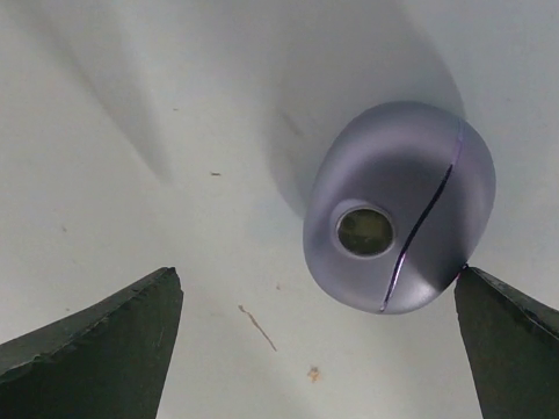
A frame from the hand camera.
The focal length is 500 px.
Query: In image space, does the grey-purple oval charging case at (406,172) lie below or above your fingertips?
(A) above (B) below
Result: A
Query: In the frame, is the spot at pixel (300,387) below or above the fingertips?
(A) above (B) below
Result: B
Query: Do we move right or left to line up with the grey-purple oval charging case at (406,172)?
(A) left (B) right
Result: B
